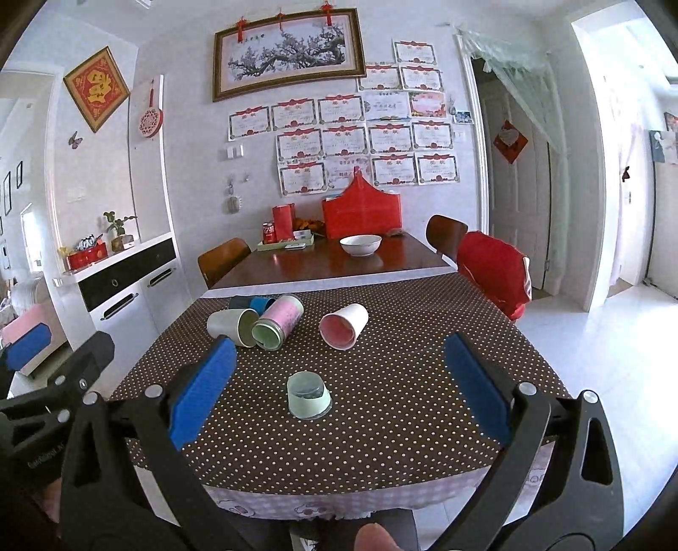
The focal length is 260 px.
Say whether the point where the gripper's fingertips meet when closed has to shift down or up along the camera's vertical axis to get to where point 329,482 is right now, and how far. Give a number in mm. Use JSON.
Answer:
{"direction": "down", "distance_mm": 212}

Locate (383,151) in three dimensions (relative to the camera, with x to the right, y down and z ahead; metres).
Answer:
(0.265, -0.680, 1.435)

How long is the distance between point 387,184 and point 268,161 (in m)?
0.732

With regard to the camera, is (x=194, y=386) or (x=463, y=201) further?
(x=463, y=201)

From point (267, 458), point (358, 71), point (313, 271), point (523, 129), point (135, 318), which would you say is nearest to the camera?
point (267, 458)

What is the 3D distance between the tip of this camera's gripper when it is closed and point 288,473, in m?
0.245

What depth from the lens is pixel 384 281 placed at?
771 mm

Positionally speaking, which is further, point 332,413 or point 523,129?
point 523,129

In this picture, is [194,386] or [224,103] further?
[224,103]

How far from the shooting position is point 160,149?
1.384 metres

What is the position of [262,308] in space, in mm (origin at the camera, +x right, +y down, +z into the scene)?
(-167, 95, 553)

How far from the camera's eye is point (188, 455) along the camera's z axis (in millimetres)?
241

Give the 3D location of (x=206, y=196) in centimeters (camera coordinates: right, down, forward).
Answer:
(-87.8, -46.0, 152.8)

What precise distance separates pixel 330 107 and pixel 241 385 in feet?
4.925

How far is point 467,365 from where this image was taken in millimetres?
88

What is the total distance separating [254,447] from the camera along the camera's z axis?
27.2cm

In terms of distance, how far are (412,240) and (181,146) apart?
1.601 m

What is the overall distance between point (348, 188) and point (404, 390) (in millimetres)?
1126

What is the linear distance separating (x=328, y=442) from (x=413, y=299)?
439 mm

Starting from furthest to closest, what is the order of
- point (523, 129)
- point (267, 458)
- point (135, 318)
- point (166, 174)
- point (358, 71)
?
point (523, 129) > point (166, 174) > point (358, 71) > point (135, 318) > point (267, 458)

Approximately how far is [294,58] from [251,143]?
2.060 ft

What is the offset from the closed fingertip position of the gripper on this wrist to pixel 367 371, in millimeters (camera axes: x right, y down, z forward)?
(46, 142, 284)

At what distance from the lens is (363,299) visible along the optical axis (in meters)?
0.679

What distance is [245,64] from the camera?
1.238 m

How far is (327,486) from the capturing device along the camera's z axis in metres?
0.217

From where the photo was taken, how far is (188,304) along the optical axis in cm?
169.9

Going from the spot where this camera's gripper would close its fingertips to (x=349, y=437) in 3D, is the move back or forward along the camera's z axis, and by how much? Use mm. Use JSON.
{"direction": "forward", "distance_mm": 158}
